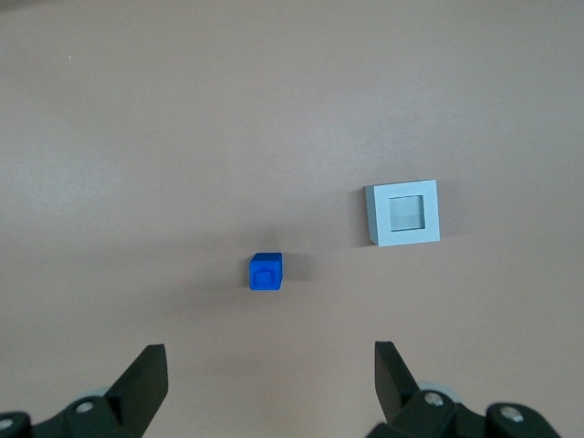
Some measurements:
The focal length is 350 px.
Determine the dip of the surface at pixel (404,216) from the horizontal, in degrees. approx. 2 deg
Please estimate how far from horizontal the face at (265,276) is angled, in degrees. approx. 3 deg
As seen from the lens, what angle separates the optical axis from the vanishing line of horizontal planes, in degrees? approx. 85 deg
